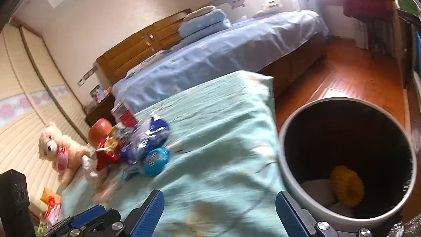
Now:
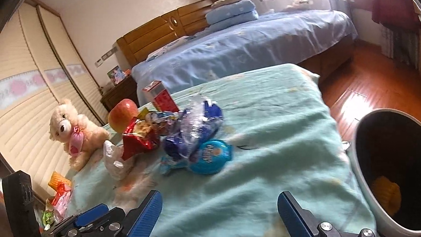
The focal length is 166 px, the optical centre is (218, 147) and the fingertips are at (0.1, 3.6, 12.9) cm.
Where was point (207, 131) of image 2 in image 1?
[152, 141]
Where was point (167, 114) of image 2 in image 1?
[127, 130]
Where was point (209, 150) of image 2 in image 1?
[153, 156]
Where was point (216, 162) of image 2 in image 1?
[156, 165]
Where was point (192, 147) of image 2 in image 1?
[138, 155]
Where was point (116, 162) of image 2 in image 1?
[92, 173]
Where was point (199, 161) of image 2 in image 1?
[146, 166]
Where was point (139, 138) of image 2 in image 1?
[108, 152]
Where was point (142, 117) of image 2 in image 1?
[112, 134]
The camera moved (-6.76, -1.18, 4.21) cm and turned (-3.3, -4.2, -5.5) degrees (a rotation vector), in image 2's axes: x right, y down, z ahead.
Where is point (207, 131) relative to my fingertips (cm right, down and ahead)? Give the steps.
Same point in image 1: (152, 141)
Lens distortion: too large to triangulate
Estimated depth ≈ 20.4 cm
Right of the camera = (x − centre x) × depth ÷ focal length = (207 − 218) × 20.4 ÷ 166 = -1.4 cm
Down from the camera = (y − centre y) × depth ÷ focal length = (131 − 147) × 20.4 ÷ 166 = -2.0 cm
Offset = (right, down, depth) − fingertips = (-1.4, -2.0, 20.4) − (0.1, 3.6, 12.9) = (-1.5, -5.6, 7.5) cm
Is that point where the fingertips would close? no
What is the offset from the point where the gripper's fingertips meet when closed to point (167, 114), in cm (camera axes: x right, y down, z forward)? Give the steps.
Same point in image 1: (127, 130)
Lens distortion: too large to triangulate
Estimated depth ≈ 25.2 cm
Right of the camera ≈ -8.2 cm
Down from the camera ≈ -5.1 cm
Offset = (right, down, depth) − fingertips = (-8.2, -5.1, 25.2) − (0.1, 3.6, 12.9) = (-8.3, -8.7, 12.3) cm
Is that point where the fingertips would close? no
